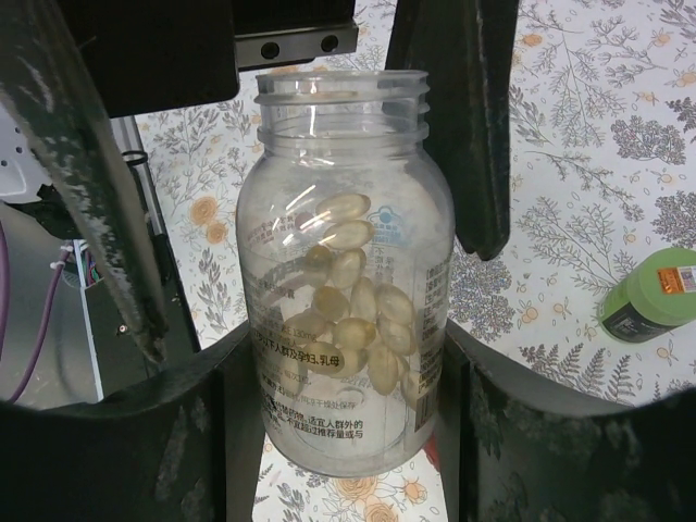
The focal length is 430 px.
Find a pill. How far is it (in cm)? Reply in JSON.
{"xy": [342, 207], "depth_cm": 8.3}
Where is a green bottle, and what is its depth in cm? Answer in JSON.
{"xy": [654, 301], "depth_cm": 28.2}
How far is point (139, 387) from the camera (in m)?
0.08
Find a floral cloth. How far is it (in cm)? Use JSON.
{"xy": [603, 109], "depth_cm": 45.1}
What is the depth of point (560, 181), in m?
0.44
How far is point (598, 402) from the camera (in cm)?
6.9
